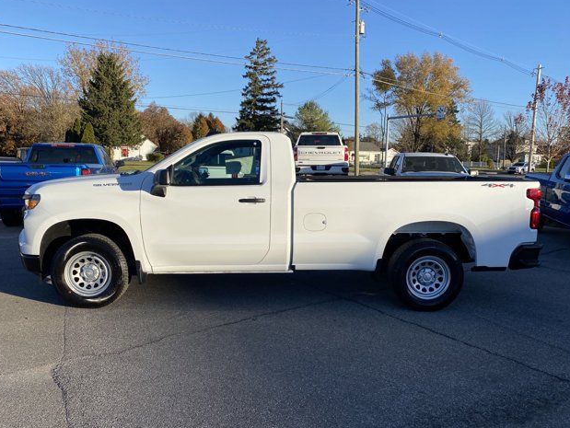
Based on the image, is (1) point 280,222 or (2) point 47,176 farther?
(2) point 47,176

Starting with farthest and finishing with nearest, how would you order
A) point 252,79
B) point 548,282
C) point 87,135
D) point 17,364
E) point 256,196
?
point 252,79, point 87,135, point 548,282, point 256,196, point 17,364

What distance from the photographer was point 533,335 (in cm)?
452

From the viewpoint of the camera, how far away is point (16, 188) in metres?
10.0

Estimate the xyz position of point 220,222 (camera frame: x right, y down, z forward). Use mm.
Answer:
(-711, 92, 4959)

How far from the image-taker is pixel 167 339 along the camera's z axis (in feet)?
14.4

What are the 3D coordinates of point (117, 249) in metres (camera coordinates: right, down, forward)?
(-1.87, 0.40, 5.02)

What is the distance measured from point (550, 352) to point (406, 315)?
143cm

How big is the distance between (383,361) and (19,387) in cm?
293

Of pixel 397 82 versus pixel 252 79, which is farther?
pixel 252 79

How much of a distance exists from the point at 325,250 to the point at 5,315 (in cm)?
363

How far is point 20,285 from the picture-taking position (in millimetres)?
6072

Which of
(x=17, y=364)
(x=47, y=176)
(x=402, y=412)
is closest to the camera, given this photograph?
(x=402, y=412)

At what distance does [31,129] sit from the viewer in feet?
162

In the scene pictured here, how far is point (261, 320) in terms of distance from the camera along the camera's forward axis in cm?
484

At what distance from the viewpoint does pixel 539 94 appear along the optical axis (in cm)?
2715

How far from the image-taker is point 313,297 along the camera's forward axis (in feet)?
18.6

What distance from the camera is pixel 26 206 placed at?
5038mm

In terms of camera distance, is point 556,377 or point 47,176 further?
point 47,176

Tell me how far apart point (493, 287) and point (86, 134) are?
1588 inches

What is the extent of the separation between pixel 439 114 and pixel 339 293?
33432mm

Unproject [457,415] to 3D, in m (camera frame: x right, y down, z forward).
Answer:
(1.20, 1.40, 3.12)

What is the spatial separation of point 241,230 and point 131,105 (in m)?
49.0
